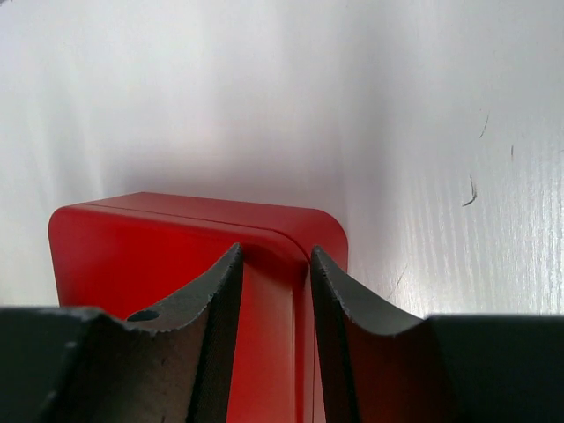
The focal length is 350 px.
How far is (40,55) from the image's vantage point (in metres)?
0.284

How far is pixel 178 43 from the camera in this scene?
223mm

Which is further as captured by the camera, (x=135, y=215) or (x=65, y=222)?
(x=65, y=222)

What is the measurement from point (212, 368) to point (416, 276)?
135 millimetres

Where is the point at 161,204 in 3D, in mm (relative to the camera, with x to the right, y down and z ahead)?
(-76, -4, 216)

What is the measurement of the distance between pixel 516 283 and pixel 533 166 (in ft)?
0.184

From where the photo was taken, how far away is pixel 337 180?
194 millimetres

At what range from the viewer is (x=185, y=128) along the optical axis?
0.233 meters

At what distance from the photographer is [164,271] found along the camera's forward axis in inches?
6.98

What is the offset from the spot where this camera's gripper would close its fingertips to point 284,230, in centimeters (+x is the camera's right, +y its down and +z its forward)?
(0.3, -0.9, 0.8)

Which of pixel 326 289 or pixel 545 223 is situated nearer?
pixel 326 289

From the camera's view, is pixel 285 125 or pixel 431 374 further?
pixel 285 125

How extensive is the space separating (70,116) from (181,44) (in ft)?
0.424

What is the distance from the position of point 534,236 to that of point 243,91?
0.171m

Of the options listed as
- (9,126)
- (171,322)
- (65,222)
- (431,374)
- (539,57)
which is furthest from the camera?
(9,126)

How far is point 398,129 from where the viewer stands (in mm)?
175

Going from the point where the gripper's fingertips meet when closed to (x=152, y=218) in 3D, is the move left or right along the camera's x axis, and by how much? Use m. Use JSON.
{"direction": "left", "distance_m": 0.066}

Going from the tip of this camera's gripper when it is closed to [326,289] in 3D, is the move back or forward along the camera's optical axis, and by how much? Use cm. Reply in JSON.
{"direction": "back", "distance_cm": 4.9}

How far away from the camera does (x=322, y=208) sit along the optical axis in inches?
7.91

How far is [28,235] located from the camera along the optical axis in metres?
0.348

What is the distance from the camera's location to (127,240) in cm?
18.6

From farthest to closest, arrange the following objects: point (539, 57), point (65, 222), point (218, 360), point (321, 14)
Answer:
point (65, 222) → point (321, 14) → point (539, 57) → point (218, 360)

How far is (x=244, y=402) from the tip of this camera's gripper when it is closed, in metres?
0.079

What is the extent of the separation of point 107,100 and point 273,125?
0.144m

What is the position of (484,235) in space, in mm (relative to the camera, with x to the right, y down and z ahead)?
(98, 12, 167)

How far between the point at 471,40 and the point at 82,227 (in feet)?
0.744

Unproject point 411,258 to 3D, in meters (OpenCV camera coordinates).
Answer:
(0.069, 0.025, 0.184)
